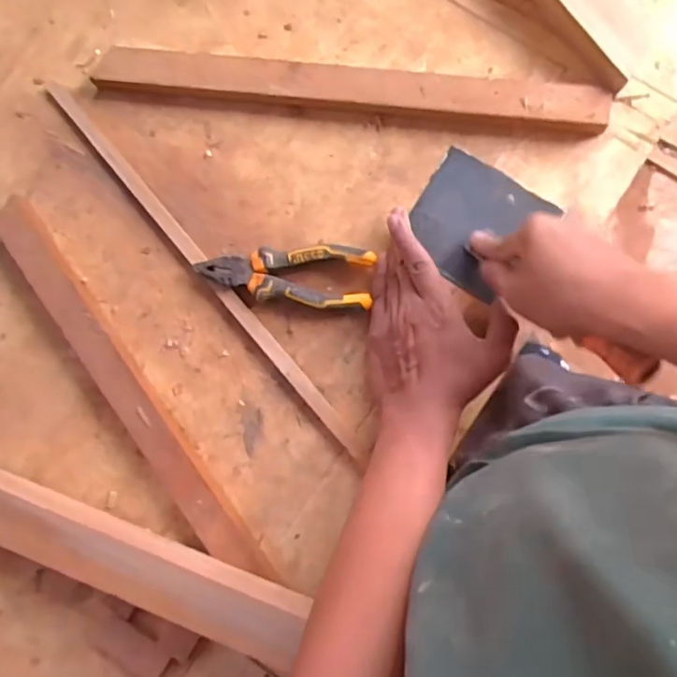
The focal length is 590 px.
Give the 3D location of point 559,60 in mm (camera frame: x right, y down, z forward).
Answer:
(192, -242, 516)

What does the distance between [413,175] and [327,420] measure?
0.23m

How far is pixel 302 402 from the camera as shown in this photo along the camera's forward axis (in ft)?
1.72

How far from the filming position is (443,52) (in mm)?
531

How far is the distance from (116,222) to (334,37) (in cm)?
26.2

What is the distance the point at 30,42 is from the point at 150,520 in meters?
0.46

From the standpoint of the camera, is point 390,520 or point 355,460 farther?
point 355,460

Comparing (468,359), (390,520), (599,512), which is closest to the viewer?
(599,512)

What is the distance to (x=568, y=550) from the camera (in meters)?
0.26

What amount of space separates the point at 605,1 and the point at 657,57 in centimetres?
7.1

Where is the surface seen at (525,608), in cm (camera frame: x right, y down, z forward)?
(7.9, 11.3, 24.9)

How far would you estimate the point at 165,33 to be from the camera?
55.3cm

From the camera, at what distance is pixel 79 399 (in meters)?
0.54

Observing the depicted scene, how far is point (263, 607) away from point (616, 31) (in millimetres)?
550

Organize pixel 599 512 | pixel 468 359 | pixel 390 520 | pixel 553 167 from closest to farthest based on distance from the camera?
pixel 599 512, pixel 390 520, pixel 468 359, pixel 553 167

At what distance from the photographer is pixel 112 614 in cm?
50.7

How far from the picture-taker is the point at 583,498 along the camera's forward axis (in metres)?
0.29

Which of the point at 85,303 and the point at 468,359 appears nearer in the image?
the point at 468,359

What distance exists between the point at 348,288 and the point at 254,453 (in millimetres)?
168

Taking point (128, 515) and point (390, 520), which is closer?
point (390, 520)

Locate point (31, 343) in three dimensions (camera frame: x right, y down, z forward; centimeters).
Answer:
(-29.1, 0.5, 56.2)

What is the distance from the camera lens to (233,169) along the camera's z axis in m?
0.54

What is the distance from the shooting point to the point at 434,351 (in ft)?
1.54
